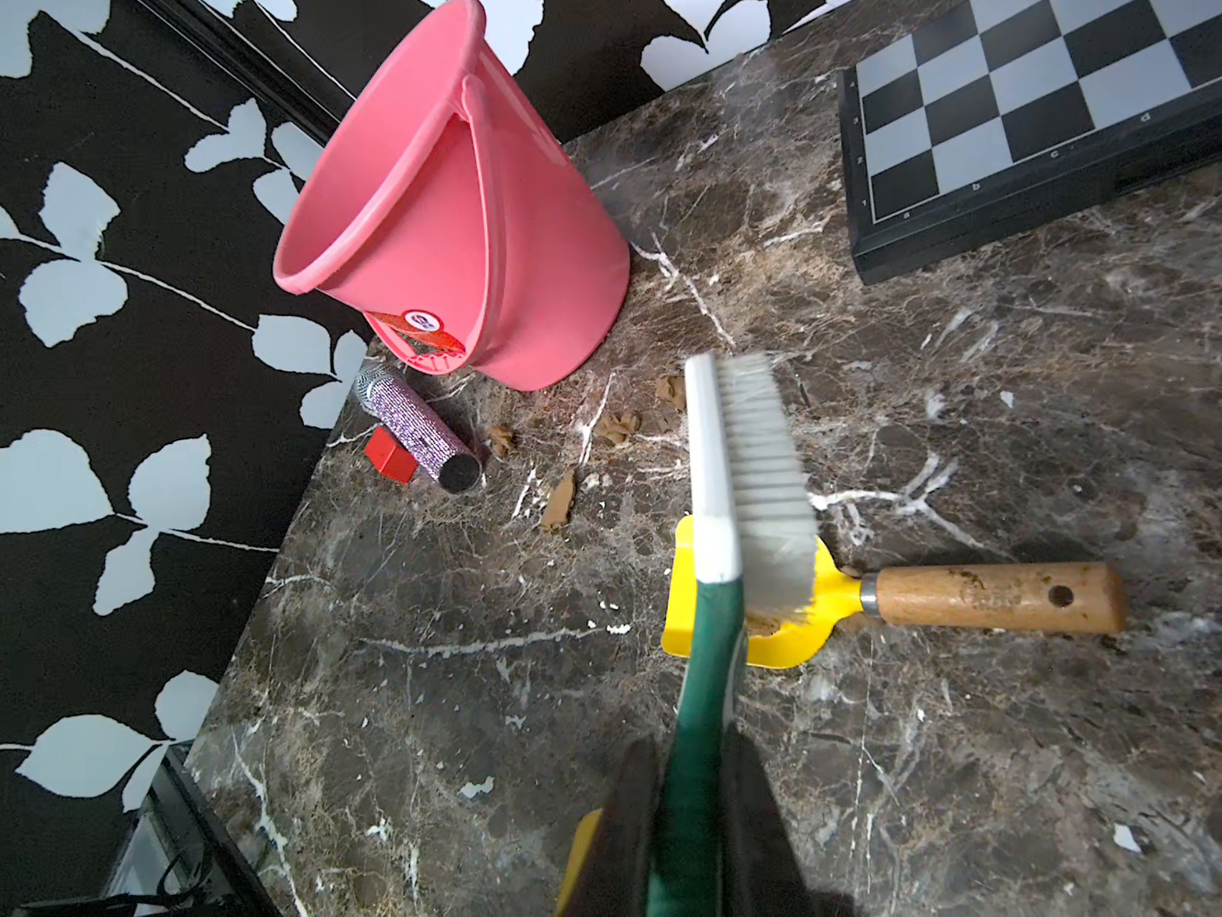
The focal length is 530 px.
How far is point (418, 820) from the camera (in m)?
0.350
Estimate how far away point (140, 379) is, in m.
0.584
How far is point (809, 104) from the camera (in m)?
0.391
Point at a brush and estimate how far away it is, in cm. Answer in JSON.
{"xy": [711, 464], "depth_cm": 12.7}
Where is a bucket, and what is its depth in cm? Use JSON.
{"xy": [523, 243], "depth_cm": 33.8}
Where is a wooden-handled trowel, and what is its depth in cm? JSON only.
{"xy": [996, 599], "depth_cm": 19.1}
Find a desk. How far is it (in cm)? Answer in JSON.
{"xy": [1079, 399], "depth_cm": 22.6}
